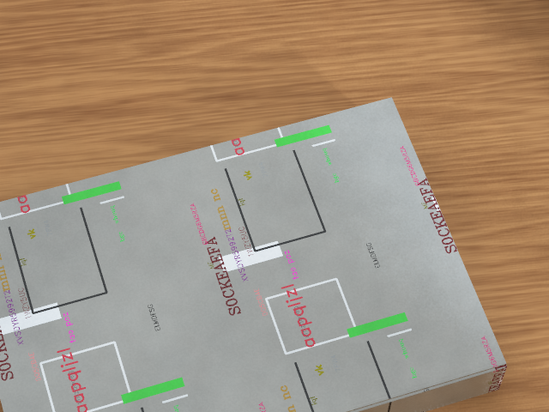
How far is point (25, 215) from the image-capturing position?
646mm

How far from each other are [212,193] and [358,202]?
0.198 feet

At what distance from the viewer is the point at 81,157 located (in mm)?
688

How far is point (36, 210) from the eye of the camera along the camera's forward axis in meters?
0.647

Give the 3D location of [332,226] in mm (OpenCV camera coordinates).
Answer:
(24, 8, 646)

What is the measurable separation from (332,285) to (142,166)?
0.095m

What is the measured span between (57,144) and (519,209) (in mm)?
203

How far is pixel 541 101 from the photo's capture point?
0.707 m

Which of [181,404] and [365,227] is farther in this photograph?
[365,227]

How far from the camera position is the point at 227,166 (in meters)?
0.659

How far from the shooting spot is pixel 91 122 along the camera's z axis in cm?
69.7

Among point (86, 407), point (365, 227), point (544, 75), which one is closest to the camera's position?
point (86, 407)

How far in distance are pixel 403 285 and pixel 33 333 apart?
14.9 cm

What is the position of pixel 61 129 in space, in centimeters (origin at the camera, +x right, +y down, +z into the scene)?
(-9.4, -3.4, 69.5)

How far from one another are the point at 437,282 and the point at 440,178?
0.222 ft

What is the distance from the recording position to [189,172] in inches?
25.89

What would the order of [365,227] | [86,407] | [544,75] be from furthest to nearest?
[544,75] → [365,227] → [86,407]

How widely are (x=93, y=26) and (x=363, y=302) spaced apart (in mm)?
193

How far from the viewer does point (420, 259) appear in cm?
64.0

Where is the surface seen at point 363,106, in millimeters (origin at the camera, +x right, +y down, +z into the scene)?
(38, -42, 675)

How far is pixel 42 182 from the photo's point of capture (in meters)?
0.682

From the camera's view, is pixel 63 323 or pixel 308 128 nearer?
pixel 63 323

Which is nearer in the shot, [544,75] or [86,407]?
[86,407]
